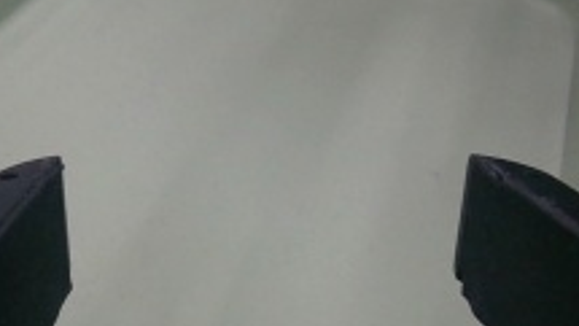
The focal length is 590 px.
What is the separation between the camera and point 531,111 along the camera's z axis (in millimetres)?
314

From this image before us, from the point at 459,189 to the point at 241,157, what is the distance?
9.8cm

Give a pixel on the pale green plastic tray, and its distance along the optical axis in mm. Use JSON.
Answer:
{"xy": [281, 163], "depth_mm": 252}

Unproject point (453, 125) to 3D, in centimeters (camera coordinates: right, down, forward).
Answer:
(7.8, -1.8, 29.2)

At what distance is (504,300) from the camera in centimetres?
9.5

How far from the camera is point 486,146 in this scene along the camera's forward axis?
0.290 metres

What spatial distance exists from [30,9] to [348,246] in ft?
0.596

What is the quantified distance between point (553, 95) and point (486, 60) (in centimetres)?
3.9

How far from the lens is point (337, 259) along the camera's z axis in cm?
23.2

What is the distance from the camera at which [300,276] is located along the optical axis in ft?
0.733

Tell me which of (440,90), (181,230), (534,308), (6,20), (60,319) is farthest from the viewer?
(440,90)

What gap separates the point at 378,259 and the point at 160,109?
11.1 cm

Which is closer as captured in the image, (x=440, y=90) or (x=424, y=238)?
(x=424, y=238)

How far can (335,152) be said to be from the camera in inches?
10.35

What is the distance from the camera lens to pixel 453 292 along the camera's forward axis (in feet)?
0.778

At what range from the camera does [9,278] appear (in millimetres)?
73

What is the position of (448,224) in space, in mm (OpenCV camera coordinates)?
(66, 26, 256)

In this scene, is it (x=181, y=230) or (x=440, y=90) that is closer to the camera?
(x=181, y=230)
